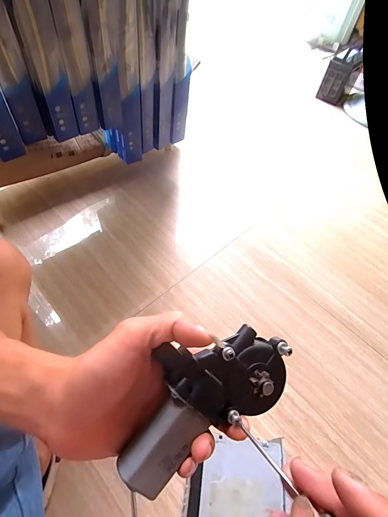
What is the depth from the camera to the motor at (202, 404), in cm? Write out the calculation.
Edge pixels: (117, 471), (284, 340)
Actual size across the view ~ 16.5 cm
Size in the image = sqrt((284 - 117)**2 + (471 - 340)**2) = 212 px
Focal length ~ 290 px
Distance from the camera = focal length * actual size / size in the image = 290 * 16.5 / 212 = 22.6 cm
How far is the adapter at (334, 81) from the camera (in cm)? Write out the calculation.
Edge pixels: (343, 59), (325, 102)
Actual size across the view ~ 23.3 cm
Size in the image = sqrt((343 - 325)**2 + (102 - 59)**2) = 47 px
Distance from the camera = focal length * actual size / size in the image = 290 * 23.3 / 47 = 143.8 cm
